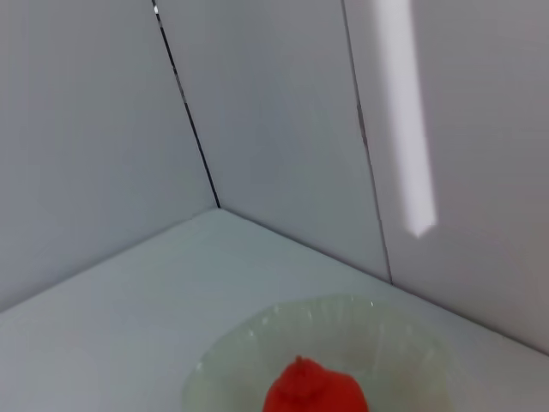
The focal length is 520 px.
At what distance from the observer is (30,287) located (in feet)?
2.581

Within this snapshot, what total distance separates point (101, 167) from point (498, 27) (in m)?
0.609

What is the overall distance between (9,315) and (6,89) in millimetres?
310

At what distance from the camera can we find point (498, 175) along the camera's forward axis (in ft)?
1.379

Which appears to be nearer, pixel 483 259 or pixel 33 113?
pixel 483 259

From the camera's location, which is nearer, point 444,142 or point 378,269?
point 444,142

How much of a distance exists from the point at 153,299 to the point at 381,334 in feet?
1.108

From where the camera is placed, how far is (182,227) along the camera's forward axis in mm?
875

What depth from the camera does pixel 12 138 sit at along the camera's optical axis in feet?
2.369

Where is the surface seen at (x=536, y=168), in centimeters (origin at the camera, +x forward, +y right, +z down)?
(39.1, 19.1, -2.9)

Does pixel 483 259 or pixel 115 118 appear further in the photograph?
pixel 115 118

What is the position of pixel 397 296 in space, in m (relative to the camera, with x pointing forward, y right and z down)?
(0.578, 0.130, 0.099)

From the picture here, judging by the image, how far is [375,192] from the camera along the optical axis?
1.824 feet

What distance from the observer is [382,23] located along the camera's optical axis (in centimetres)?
45.2

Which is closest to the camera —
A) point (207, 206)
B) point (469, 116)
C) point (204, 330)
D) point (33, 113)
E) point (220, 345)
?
point (469, 116)

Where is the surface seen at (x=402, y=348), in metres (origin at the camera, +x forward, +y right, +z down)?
(0.454, 0.106, 0.122)

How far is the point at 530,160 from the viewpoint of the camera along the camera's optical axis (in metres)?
0.392

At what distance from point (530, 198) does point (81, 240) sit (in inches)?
25.50

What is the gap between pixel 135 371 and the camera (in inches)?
22.12

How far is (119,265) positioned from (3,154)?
0.735 ft

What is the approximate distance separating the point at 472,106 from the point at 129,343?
0.449 m

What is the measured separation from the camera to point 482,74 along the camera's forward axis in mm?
394

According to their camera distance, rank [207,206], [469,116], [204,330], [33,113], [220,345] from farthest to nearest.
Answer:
[207,206] → [33,113] → [204,330] → [220,345] → [469,116]
